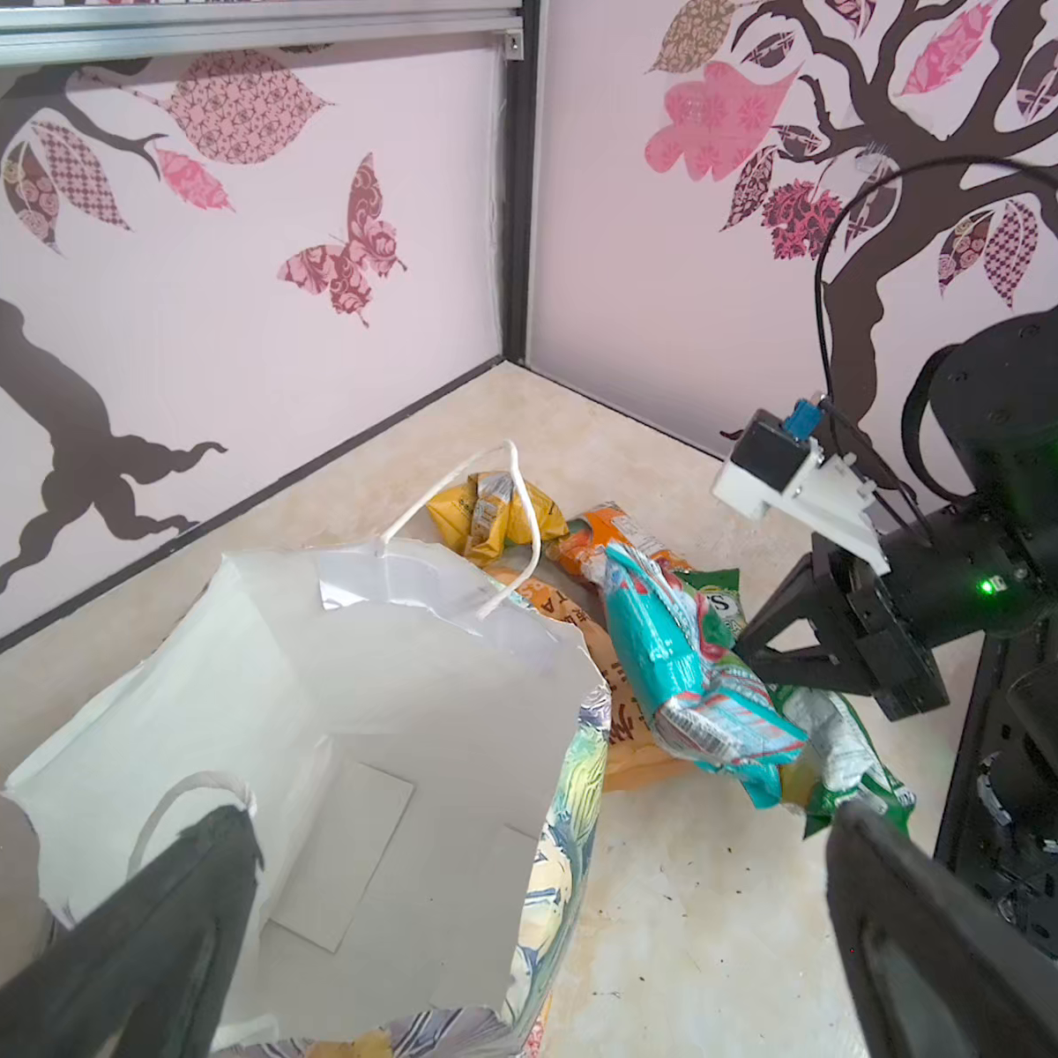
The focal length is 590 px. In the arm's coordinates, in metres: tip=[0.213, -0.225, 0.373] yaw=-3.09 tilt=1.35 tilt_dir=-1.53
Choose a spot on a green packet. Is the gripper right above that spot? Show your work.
Green packet: at (838, 769)
Going straight down, the gripper lands at: (521, 1041)
Offset right in the picture ≈ 0.167 m
Offset up in the picture ≈ 0.114 m
Picture right, in the arm's axes = (cos(yaw), sin(yaw)) = (cos(-3.09), sin(-3.09)) = (-0.999, -0.052)
Picture up, in the arm's axes = (-sin(yaw), cos(yaw)) = (0.052, -0.999)
Move = offset right × picture right + offset up × picture up = 0.167 × (-0.999, -0.052) + 0.114 × (0.052, -0.999) = (-0.161, -0.123) m
Target = tip + move = (0.213, -0.225) + (-0.161, -0.123) = (0.052, -0.348) m
Length of the move = √((-0.161)² + (-0.123)²) = 0.203 m
Lined up (within 0.02 m)? 0.203 ≥ 0.02, so no
